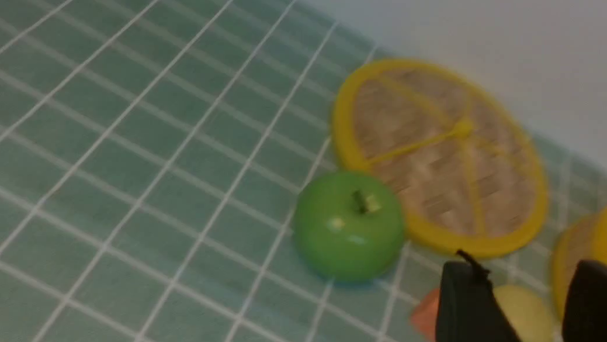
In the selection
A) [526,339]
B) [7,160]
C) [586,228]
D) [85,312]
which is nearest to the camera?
[85,312]

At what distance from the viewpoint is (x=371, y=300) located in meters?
0.404

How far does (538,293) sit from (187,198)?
0.317 metres

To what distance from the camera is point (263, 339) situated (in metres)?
0.356

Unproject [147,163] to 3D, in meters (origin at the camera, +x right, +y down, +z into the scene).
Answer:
(-0.116, -0.006, 0.399)

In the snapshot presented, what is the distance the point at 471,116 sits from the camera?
1.745 feet

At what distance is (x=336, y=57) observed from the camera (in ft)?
1.810

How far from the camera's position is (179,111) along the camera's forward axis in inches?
17.20

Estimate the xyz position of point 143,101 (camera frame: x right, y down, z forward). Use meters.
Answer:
(-0.129, -0.056, 0.430)

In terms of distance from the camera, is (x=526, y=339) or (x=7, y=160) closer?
(x=7, y=160)

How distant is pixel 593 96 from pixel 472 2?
15.6cm

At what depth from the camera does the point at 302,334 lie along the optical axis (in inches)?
14.49

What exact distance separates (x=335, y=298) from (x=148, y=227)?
0.474ft

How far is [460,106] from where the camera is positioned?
0.532m

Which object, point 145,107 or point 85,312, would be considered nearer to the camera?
point 85,312

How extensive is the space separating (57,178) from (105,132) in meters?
0.051

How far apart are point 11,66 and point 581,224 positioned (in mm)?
497

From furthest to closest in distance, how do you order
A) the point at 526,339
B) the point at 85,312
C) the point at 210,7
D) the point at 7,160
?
the point at 210,7, the point at 526,339, the point at 7,160, the point at 85,312

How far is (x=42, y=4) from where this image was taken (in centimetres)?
44.5

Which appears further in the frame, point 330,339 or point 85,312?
point 330,339

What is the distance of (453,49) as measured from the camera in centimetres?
54.1

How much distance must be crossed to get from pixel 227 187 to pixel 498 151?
276 millimetres

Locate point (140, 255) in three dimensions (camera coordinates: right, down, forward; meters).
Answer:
(-0.109, 0.056, 0.358)
